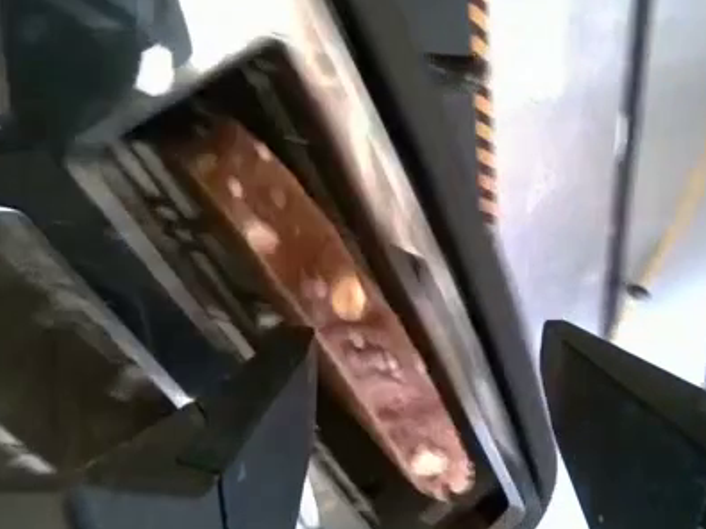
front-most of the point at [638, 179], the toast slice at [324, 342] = toast slice at [324, 342]
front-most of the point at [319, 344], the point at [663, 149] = point at [319, 344]
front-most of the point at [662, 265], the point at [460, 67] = point at [460, 67]
